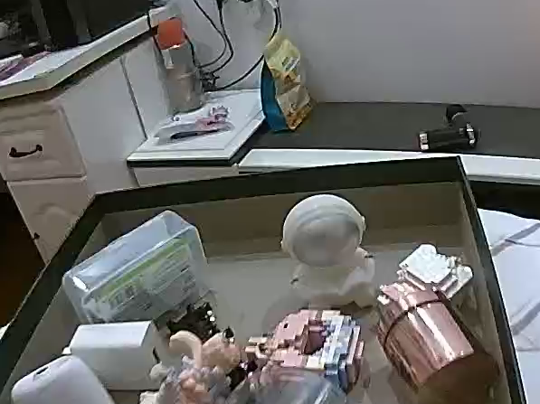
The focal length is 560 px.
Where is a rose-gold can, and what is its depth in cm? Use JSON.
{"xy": [429, 346], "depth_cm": 25.5}
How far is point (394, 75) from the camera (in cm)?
134.5
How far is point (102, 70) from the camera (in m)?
1.191
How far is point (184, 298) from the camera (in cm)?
36.5
